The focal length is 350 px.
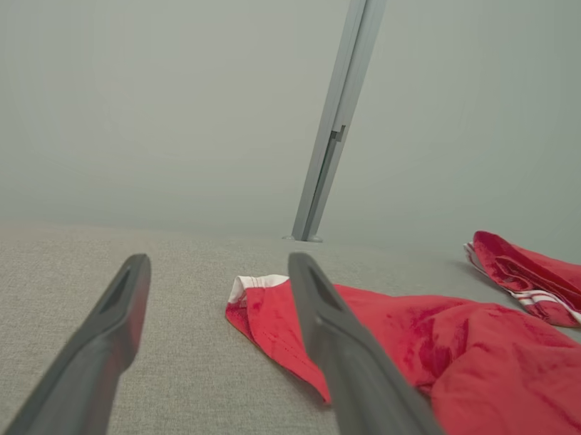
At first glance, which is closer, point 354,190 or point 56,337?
point 56,337

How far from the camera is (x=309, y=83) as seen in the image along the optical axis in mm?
713

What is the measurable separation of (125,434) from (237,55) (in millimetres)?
635

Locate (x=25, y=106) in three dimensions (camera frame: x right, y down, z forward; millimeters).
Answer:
(-481, -208, 572)

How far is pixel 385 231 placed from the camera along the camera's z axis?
3.028 ft

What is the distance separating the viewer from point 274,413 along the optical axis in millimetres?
223

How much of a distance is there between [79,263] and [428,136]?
2.488 feet

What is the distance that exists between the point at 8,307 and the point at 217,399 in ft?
0.620

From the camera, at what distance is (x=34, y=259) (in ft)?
1.040

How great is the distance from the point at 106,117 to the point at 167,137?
0.119 m

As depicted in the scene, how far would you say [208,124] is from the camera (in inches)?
27.01

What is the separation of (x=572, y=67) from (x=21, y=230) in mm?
1096

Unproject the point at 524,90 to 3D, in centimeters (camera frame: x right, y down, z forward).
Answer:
(49.7, -27.2, 85.2)

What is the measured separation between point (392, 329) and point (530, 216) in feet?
2.920

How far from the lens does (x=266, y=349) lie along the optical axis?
0.875 feet

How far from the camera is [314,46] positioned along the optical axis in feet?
2.263

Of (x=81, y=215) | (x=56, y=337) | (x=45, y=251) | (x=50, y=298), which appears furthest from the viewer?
(x=81, y=215)

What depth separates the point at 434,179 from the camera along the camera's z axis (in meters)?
0.891

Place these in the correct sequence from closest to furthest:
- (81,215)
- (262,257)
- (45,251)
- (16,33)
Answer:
(45,251)
(262,257)
(16,33)
(81,215)

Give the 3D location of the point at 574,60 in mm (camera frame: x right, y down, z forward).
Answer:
(601, -334, 853)

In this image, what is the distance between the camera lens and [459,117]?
0.840 m

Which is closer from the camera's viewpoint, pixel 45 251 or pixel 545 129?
pixel 45 251

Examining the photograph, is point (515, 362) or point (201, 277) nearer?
point (515, 362)
